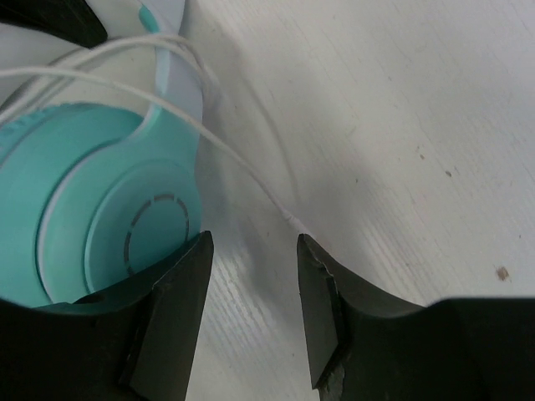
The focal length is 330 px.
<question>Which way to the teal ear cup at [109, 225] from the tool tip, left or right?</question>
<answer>Left</answer>
